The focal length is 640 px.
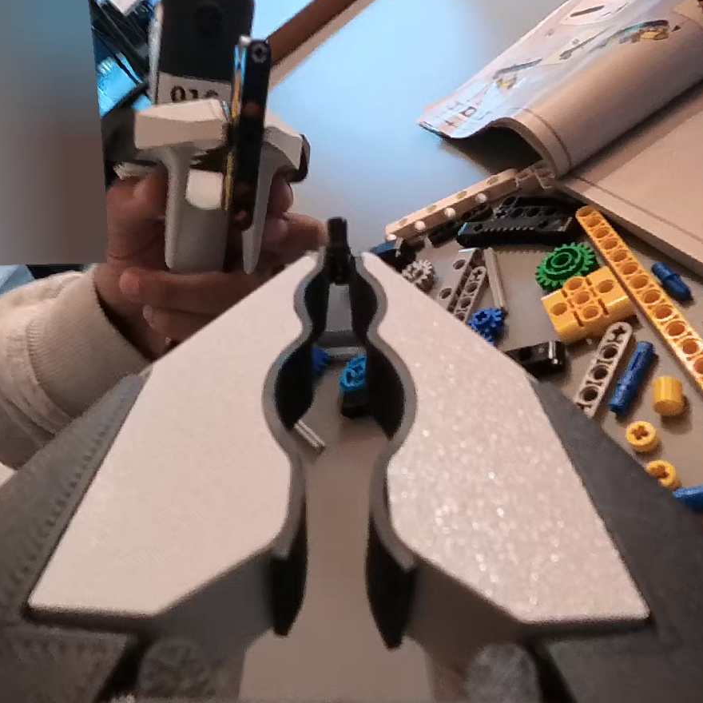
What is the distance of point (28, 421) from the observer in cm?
35.0

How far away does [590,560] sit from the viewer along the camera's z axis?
7.1cm

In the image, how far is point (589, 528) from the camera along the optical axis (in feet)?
0.244

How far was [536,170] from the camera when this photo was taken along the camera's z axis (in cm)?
27.8

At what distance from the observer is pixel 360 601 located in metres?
0.195
